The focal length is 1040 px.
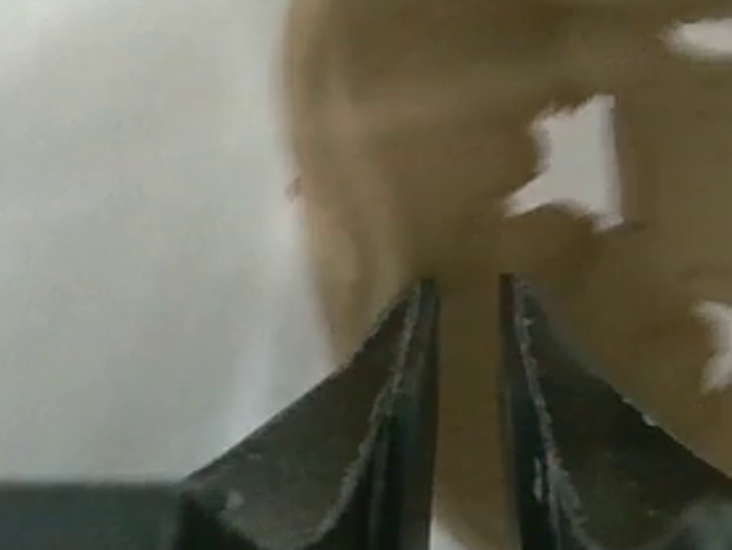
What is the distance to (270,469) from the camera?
86 millimetres

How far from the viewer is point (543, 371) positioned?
0.109 metres

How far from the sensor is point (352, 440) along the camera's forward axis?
0.301 feet

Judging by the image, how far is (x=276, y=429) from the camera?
9.6cm

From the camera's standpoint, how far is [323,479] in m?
0.083

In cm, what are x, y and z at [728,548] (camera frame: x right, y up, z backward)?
(1.2, -0.9, -3.5)

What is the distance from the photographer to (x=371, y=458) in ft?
0.289

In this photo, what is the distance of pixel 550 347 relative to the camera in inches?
4.58

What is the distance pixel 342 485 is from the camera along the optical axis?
3.19 inches

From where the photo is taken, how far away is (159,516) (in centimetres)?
3.8
